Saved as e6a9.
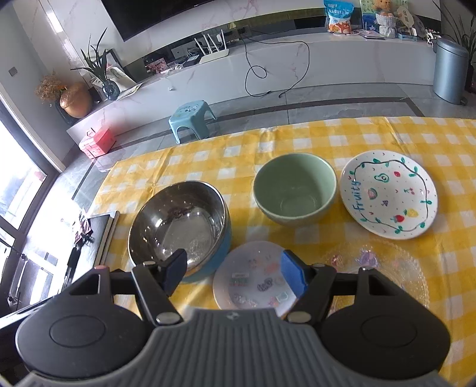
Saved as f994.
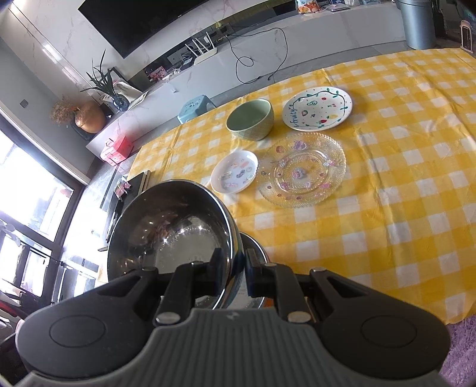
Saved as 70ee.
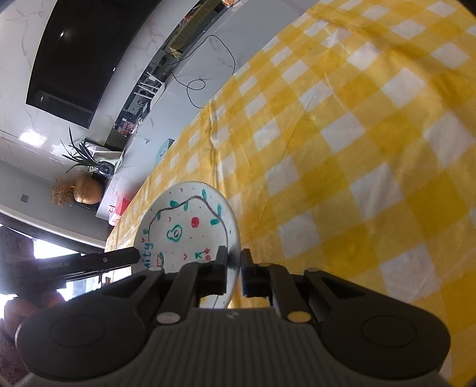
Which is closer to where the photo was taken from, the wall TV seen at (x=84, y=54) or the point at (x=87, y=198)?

The wall TV seen at (x=84, y=54)

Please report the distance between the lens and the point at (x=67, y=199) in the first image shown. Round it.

1.5 m

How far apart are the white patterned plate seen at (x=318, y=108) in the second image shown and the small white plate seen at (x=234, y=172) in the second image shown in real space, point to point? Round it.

0.2 m

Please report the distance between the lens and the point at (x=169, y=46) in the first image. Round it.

1.4 m

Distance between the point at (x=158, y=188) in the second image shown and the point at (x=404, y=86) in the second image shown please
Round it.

0.5 m

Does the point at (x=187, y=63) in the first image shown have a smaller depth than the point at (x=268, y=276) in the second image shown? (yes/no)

No

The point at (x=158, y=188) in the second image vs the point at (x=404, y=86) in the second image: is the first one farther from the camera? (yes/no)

No

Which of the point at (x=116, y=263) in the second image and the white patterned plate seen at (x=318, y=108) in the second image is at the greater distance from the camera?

The white patterned plate seen at (x=318, y=108) in the second image

